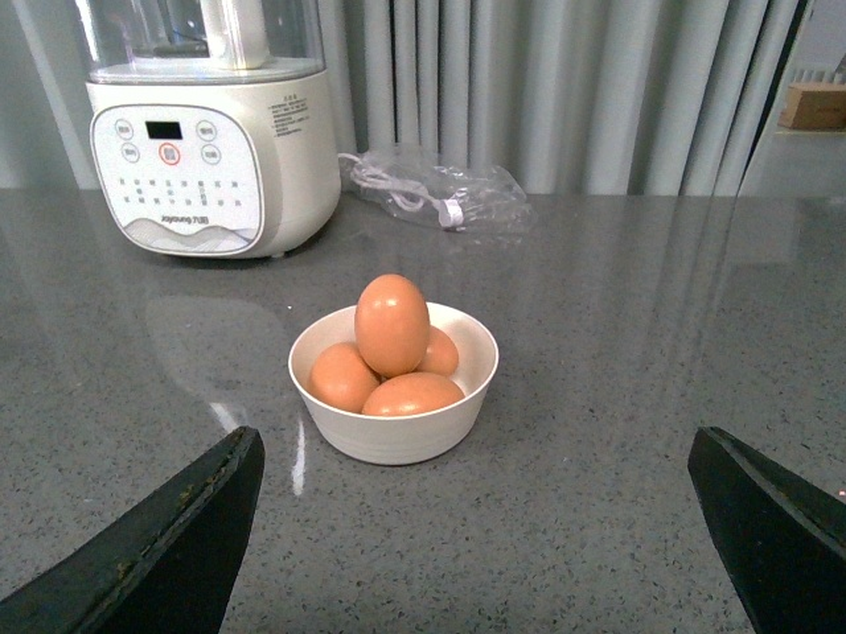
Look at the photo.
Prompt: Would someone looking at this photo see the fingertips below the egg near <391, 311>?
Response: Yes.

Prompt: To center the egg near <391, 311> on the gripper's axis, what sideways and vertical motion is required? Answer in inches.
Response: The sideways and vertical offset from the gripper's axis to the egg near <391, 311> is 1.0 inches left and 2.7 inches down.

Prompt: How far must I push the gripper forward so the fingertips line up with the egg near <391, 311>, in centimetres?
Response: Around 17.7 centimetres to go.

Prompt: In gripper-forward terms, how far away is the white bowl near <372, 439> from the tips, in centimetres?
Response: Approx. 13.0 centimetres.

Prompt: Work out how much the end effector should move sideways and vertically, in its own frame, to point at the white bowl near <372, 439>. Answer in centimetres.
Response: The gripper should go 3.5 centimetres left and 11.8 centimetres down.

